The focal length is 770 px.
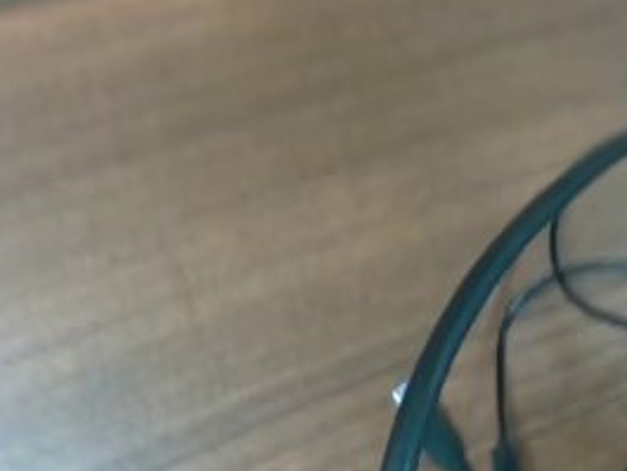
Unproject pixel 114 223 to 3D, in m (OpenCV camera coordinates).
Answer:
(-0.088, -0.005, 0.357)

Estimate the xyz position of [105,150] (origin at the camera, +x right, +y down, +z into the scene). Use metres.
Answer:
(-0.095, -0.039, 0.371)

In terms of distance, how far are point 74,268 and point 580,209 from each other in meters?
0.235

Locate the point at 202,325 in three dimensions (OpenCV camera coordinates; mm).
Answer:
(-48, 40, 339)

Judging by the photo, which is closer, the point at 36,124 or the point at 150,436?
the point at 150,436

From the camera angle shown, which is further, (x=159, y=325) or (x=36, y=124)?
(x=36, y=124)

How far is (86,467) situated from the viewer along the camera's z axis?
0.316m

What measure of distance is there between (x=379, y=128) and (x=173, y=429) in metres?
0.169

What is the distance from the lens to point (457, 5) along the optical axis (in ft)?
1.326

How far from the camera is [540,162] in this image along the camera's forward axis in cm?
37.1

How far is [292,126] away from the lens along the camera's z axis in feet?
1.235

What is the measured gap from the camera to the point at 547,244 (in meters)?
0.354

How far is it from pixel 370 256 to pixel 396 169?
4.7cm

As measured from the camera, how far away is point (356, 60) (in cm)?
39.1

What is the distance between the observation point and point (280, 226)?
0.357m

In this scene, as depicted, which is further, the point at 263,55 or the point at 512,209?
the point at 263,55

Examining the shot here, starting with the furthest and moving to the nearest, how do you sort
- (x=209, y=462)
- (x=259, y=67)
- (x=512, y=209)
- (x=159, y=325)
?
(x=259, y=67) → (x=512, y=209) → (x=159, y=325) → (x=209, y=462)

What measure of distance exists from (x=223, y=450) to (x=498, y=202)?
170 mm

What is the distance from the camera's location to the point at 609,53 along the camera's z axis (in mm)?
395

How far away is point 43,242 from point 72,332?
0.145 feet

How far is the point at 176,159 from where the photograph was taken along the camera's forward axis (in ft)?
1.212

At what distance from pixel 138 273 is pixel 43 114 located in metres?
0.092

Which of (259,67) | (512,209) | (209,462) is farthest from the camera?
(259,67)
